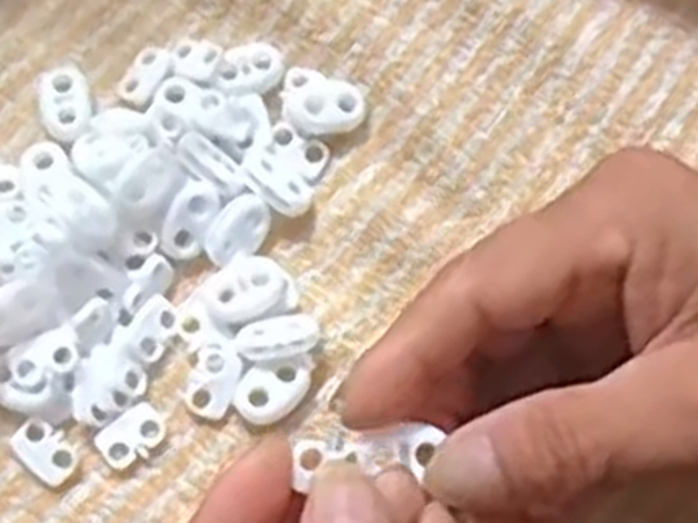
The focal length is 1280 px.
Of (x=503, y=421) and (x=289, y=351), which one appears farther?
(x=289, y=351)

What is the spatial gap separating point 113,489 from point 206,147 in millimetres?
98

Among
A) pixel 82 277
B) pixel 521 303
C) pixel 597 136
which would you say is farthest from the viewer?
pixel 597 136

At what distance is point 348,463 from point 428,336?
3.4 centimetres

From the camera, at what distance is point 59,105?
36.2cm

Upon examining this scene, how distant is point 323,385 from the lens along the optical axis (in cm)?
34.9

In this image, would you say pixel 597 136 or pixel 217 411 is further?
pixel 597 136

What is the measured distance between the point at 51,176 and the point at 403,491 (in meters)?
0.139

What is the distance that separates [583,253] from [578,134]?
0.340ft

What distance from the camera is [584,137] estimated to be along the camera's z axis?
0.379 metres

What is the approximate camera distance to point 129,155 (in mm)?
351

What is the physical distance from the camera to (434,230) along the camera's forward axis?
0.365 meters

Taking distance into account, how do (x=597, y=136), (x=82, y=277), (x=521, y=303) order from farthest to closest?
(x=597, y=136), (x=82, y=277), (x=521, y=303)

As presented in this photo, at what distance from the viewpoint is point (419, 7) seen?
1.273 feet

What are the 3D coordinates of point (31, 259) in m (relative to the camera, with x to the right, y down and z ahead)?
(-0.087, 0.000, 0.342)

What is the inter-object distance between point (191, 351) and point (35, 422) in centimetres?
4.6

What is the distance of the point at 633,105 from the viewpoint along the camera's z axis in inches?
14.95

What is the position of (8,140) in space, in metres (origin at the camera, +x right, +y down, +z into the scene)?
(-0.099, -0.035, 0.364)

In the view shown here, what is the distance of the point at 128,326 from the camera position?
343 millimetres

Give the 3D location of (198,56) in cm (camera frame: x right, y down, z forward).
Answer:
(-4.4, -6.0, 36.9)

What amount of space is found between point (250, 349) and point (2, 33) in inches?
4.92

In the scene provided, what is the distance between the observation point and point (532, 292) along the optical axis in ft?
0.931

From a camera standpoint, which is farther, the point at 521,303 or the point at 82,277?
the point at 82,277
